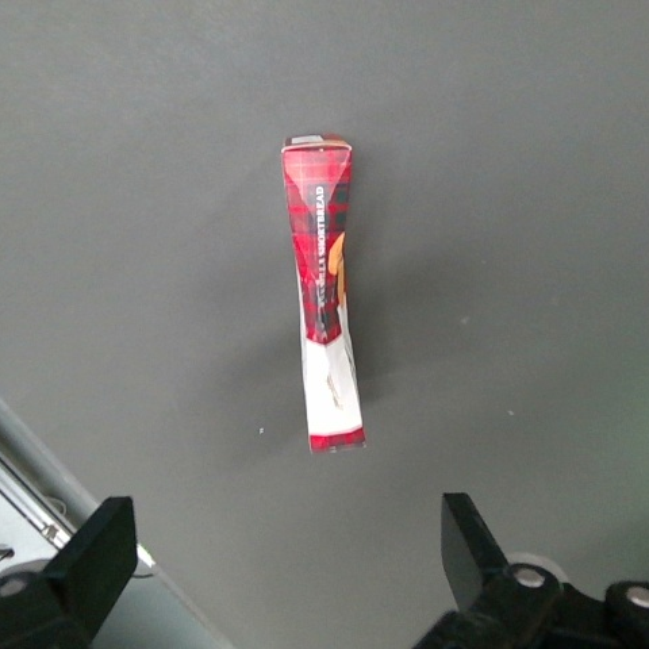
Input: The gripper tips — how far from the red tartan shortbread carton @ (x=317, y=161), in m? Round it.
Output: 0.20 m
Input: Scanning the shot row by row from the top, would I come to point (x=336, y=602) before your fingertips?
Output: no
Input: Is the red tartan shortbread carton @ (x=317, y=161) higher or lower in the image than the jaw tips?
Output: higher
